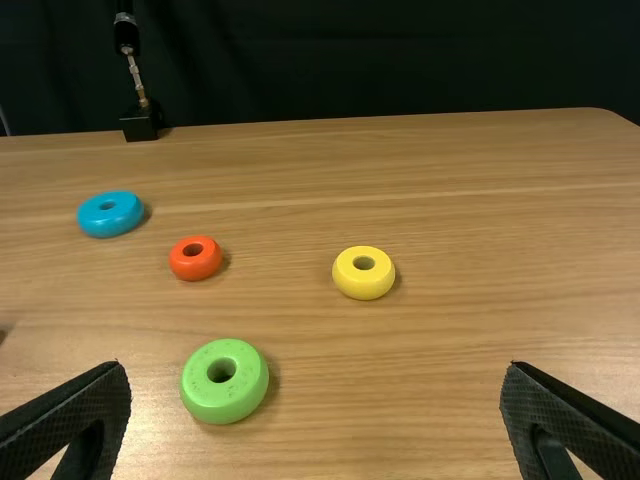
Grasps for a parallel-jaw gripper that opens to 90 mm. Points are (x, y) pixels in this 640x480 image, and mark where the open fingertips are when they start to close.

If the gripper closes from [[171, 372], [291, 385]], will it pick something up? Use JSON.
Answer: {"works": true}

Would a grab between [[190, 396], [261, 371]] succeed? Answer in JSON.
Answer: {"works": false, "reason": "too_narrow"}

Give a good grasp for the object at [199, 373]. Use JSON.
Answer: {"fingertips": [[167, 413], [283, 364]]}

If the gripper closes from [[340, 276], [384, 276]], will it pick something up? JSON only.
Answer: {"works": false, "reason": "too_narrow"}

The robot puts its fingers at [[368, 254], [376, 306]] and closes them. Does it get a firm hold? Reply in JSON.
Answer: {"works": true}

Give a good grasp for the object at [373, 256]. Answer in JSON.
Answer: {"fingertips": [[319, 276], [406, 281]]}

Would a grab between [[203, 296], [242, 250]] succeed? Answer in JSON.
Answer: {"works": false, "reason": "slips"}

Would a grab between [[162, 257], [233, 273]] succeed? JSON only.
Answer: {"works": true}

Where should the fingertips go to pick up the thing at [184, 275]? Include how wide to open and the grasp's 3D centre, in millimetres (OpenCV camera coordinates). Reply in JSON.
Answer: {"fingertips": [[159, 275], [234, 253]], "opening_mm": 65, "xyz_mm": [-99, 20, 334]}

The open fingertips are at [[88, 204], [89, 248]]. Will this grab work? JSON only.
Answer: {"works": false, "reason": "slips"}

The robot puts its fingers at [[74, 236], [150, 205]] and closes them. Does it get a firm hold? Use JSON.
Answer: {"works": true}

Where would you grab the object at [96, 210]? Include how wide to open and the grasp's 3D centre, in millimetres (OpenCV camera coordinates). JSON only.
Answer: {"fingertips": [[70, 234], [154, 206]], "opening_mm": 82, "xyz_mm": [-203, -23, 393]}

